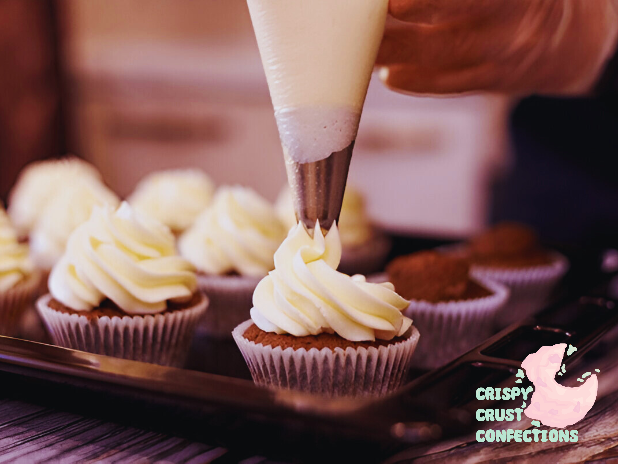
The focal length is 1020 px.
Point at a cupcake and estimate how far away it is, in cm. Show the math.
Pixel: (325, 324)
Opposite edges: (260, 281), (405, 378)
Apparent span = sqrt((405 - 260)^2 + (378 - 281)^2) = 174 px
True span: about 6.5 cm
Distance from the camera = focal length * true span / apparent span = 1020 * 6.5 / 174 = 38.1 cm
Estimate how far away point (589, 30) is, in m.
0.526
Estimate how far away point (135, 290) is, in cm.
42.9
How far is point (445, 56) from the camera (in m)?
0.462
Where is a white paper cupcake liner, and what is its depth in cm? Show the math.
Pixel: (328, 365)
Opposite edges: (244, 360), (406, 369)
Apparent span = sqrt((406 - 244)^2 + (369 - 360)^2) = 162 px
True span: about 6.0 cm
Distance from the camera = focal length * true span / apparent span = 1020 * 6.0 / 162 = 37.8 cm
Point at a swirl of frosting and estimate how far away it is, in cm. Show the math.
Pixel: (324, 293)
Opposite edges: (268, 275), (410, 324)
Apparent span = sqrt((410 - 268)^2 + (324 - 275)^2) = 150 px
True span: about 5.7 cm
Distance from the camera = focal length * true span / apparent span = 1020 * 5.7 / 150 = 38.8 cm
